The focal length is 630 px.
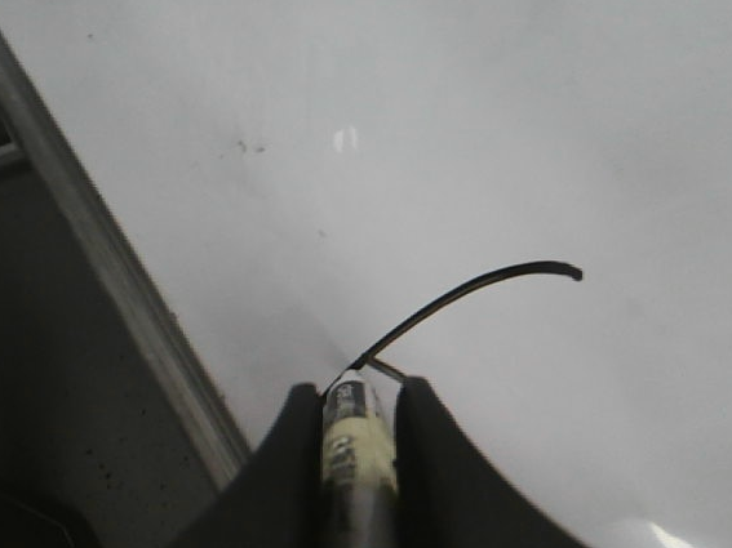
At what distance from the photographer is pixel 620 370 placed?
6.98 inches

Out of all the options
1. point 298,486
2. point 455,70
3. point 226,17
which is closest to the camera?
point 298,486

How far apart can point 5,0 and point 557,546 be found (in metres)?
0.330

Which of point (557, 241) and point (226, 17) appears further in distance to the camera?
point (226, 17)

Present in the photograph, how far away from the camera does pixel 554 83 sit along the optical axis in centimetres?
18.8

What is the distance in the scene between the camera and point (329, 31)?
220 mm

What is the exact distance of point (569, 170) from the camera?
0.607 feet

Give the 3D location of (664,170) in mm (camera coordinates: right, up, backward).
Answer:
(82, 28, -174)

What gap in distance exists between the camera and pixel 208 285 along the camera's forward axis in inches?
9.27

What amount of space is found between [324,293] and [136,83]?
0.121 meters

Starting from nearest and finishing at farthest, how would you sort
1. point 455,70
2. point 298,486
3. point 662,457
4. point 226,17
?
point 298,486 < point 662,457 < point 455,70 < point 226,17

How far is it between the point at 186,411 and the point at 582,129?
0.161m

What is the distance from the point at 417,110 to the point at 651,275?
0.287 ft

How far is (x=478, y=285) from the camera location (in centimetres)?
19.5

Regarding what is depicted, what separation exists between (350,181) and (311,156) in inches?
0.70

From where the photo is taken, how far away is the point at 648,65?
177mm

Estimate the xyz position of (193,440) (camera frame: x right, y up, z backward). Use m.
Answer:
(-0.060, -0.058, -0.222)

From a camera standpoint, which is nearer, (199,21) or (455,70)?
(455,70)

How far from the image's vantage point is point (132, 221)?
9.78 inches

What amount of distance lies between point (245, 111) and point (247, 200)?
3.3 centimetres

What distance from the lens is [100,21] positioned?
0.872 feet

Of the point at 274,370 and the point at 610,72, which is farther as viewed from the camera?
the point at 274,370

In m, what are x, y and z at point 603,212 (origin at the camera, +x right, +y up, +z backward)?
(0.067, 0.018, -0.181)
